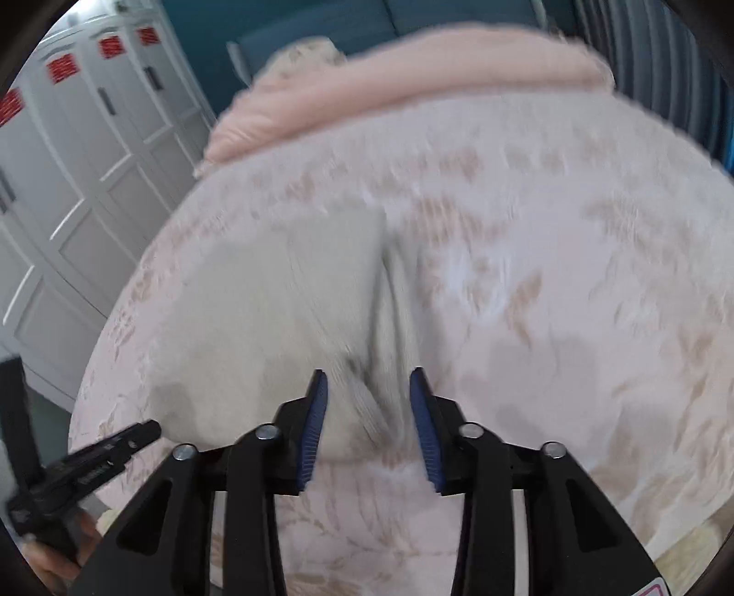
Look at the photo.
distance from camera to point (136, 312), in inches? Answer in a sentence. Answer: The camera is separated from point (136, 312) by 17.2 inches.
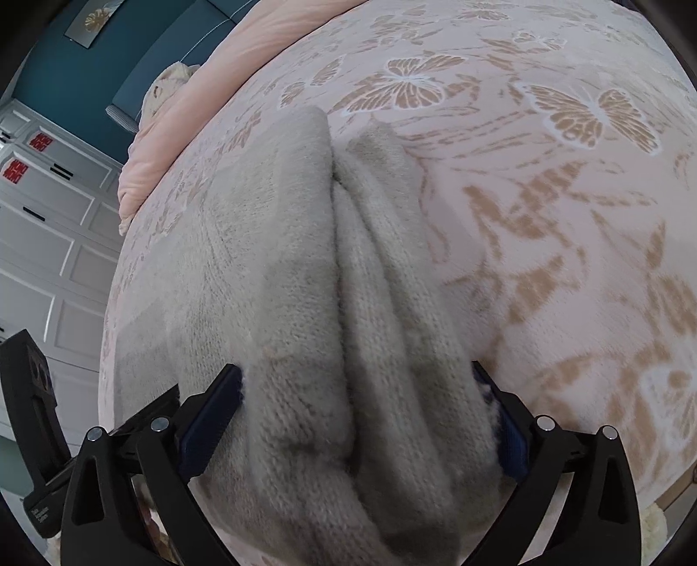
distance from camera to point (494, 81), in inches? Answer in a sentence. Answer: The camera is separated from point (494, 81) by 5.6 inches.
